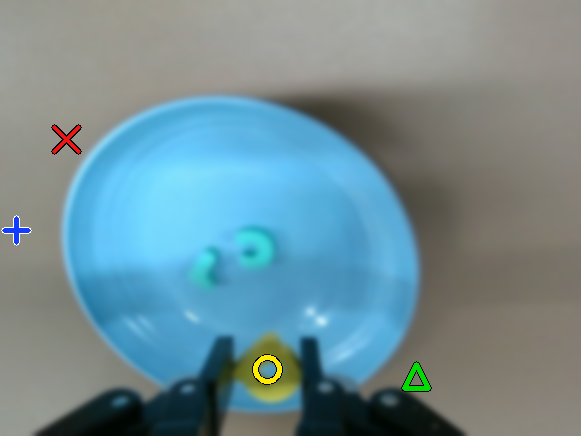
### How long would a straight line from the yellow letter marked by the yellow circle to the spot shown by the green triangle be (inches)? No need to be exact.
Somewhere around 5 inches.

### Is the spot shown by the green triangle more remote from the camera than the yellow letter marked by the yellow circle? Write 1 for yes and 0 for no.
1

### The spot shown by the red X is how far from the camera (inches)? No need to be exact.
That's 8 inches.

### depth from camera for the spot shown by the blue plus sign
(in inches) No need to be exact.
Approximately 9 inches.

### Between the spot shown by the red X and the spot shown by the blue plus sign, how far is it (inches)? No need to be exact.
About 3 inches.

